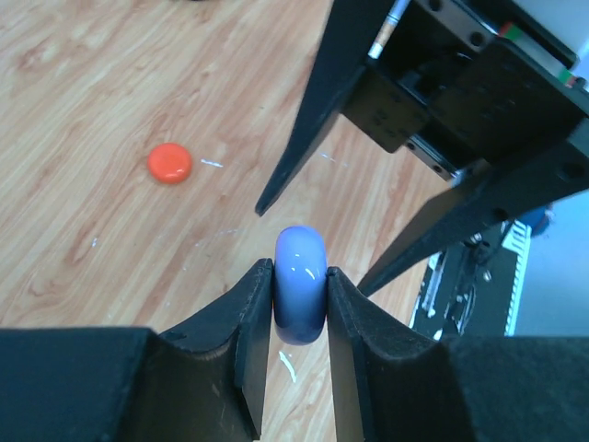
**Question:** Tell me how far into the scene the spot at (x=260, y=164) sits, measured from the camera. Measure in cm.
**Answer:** 45.1 centimetres

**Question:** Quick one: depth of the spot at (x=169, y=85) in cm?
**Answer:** 46.4 centimetres

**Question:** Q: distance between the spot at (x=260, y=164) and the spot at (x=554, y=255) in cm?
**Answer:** 42.0 centimetres

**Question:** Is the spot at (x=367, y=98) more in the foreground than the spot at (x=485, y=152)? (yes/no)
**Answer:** no

